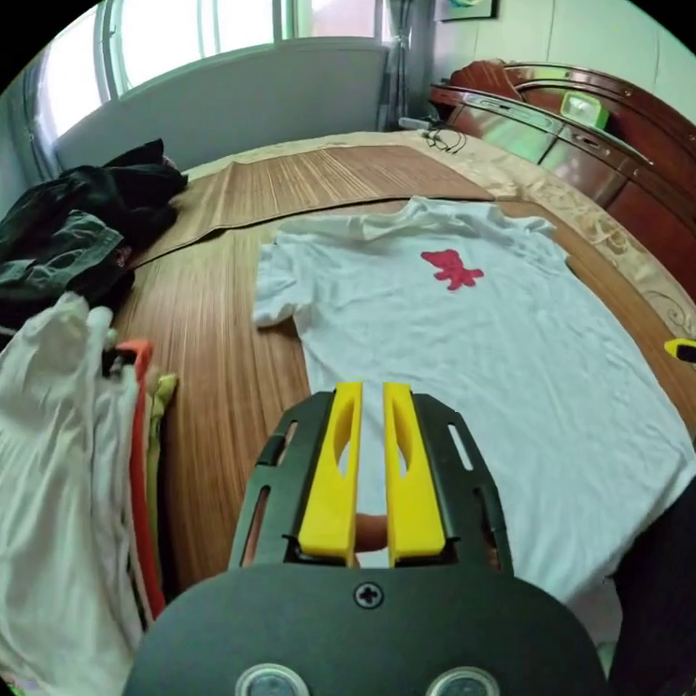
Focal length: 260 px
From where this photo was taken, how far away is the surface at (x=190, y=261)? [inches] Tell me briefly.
Roughly 21.1 in from the viewpoint.
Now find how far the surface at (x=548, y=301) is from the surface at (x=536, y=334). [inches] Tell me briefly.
4.6 in or so.
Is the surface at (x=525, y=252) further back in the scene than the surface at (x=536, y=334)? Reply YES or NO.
YES
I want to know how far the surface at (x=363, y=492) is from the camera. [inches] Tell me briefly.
Its depth is about 9.9 in.
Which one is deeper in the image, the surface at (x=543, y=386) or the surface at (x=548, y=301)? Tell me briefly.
The surface at (x=548, y=301) lies farther out.
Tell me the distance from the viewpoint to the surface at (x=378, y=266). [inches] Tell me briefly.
I'd say 18.5 in.
